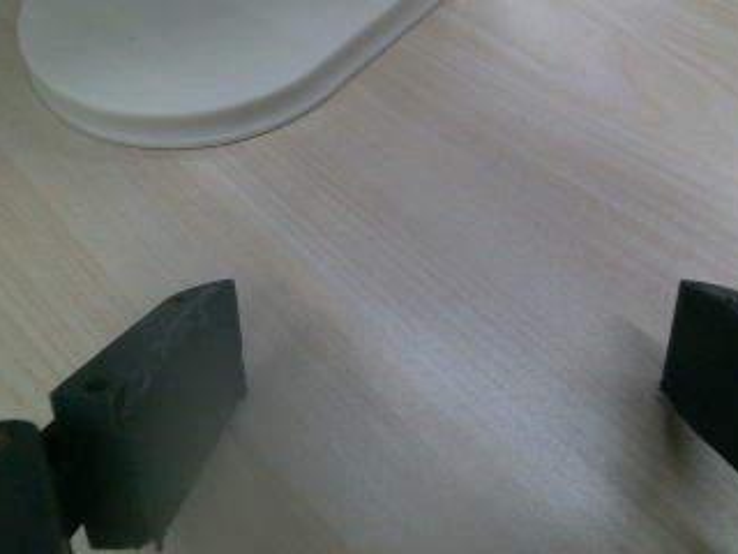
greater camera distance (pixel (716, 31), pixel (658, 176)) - Pixel (716, 31).
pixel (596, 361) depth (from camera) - 10.2 centimeters.
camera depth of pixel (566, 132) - 13.1 centimeters.
